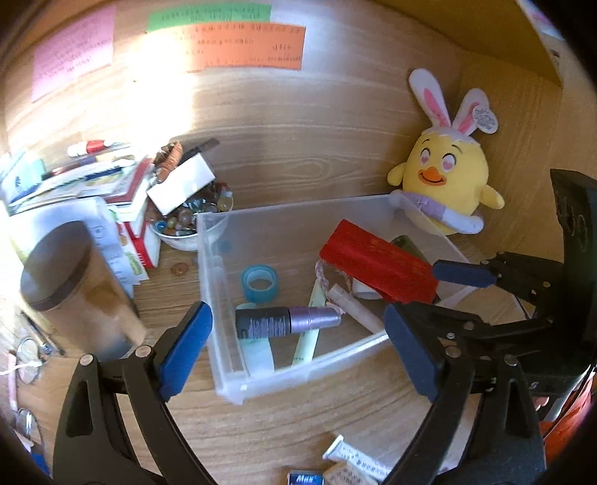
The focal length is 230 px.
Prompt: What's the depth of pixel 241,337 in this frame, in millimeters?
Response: 161 millimeters

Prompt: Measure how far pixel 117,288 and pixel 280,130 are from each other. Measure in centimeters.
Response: 26.9 centimeters

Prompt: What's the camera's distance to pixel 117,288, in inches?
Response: 6.2 inches

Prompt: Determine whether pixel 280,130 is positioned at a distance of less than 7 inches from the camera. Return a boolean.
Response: false

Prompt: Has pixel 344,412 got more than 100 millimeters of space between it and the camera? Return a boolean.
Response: true

